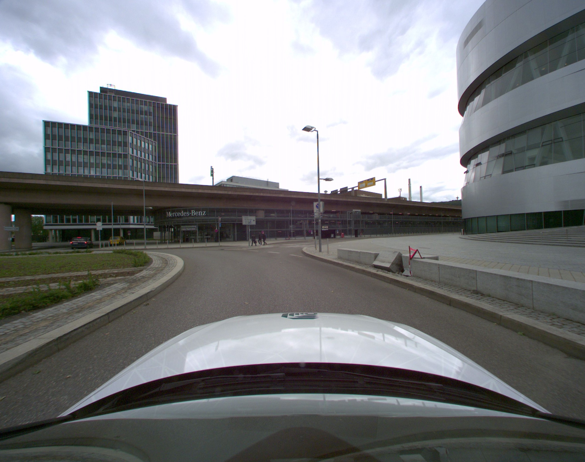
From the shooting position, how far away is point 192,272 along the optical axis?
8.59 m

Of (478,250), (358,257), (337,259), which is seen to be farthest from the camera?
(478,250)

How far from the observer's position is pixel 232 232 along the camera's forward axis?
5006 cm

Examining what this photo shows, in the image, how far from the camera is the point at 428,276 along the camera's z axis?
6.12 m

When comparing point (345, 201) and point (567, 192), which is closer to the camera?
point (567, 192)

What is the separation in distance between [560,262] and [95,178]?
5392cm

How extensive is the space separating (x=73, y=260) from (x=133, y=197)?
39.2 m

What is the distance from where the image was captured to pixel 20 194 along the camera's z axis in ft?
120

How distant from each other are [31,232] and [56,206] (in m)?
7.00

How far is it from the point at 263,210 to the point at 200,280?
167 feet

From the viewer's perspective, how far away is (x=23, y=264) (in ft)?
30.2

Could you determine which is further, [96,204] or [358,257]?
[96,204]

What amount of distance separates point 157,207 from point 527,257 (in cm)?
5386

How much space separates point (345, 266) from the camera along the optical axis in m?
9.37

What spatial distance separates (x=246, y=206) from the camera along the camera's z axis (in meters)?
52.8

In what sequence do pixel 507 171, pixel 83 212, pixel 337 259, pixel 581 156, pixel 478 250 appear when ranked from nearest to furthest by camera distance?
1. pixel 337 259
2. pixel 478 250
3. pixel 581 156
4. pixel 507 171
5. pixel 83 212

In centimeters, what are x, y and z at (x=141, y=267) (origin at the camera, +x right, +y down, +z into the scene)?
(-610, 147, 860)

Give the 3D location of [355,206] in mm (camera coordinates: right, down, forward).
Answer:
(18393, -7188, 68574)

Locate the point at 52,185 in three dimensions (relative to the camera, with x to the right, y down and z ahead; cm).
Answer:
(-4015, -712, 3602)

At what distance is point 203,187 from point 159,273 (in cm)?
4129

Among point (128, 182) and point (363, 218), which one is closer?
point (128, 182)

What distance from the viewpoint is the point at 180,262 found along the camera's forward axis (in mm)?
10192

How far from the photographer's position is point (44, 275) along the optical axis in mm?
6859
